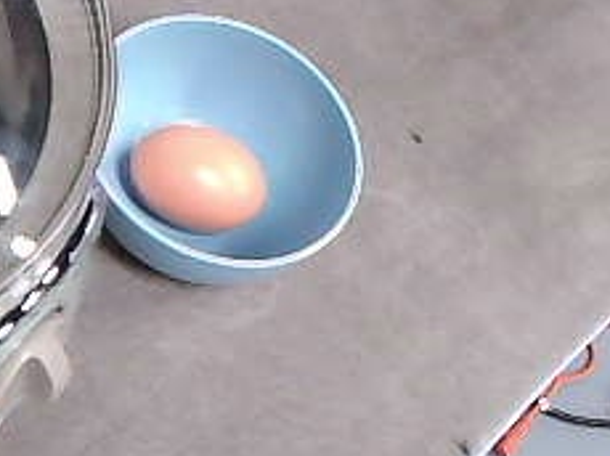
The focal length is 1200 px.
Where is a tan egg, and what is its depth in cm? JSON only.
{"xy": [197, 176], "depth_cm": 50.0}
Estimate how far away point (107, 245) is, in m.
0.508
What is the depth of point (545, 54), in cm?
64.6
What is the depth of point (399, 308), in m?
0.543
